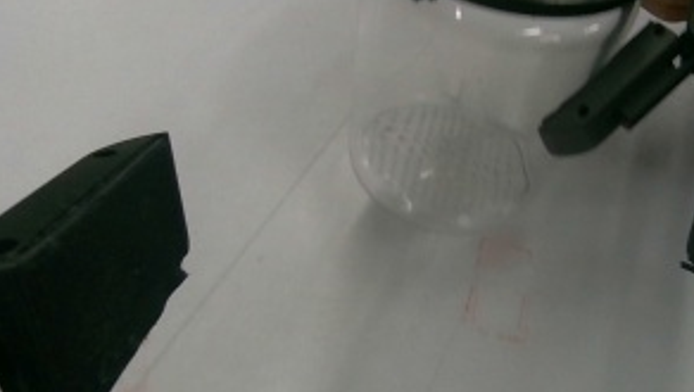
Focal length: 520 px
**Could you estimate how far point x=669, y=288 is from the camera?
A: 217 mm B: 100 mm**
A

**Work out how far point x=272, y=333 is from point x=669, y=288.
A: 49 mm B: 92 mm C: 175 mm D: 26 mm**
C

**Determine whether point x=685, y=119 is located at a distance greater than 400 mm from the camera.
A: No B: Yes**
A

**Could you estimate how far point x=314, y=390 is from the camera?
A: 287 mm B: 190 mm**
B

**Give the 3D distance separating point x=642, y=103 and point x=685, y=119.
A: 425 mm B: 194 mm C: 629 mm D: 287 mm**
B

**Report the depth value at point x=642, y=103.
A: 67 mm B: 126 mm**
B

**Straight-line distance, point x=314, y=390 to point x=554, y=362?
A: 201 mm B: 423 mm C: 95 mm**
C

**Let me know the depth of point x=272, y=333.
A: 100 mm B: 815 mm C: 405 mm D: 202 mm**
D

